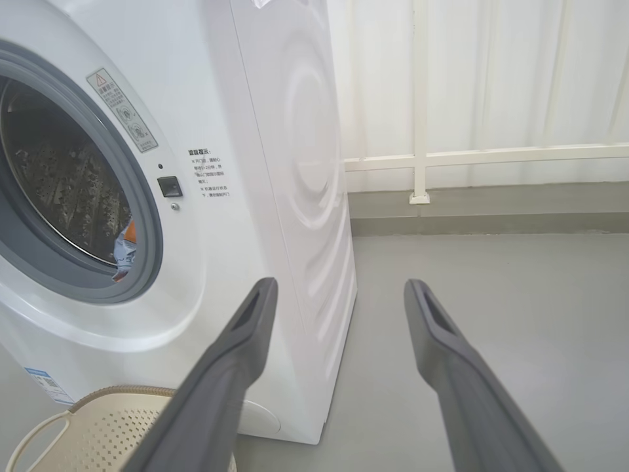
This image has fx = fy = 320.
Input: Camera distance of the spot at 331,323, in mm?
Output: Maybe 584 mm.
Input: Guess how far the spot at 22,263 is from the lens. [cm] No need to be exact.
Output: Maybe 48 cm.
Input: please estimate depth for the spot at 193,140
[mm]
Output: Its depth is about 292 mm.
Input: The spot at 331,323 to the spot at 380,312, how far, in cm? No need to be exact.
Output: 23 cm
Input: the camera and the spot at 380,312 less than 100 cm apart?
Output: yes
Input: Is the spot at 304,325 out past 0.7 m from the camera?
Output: no
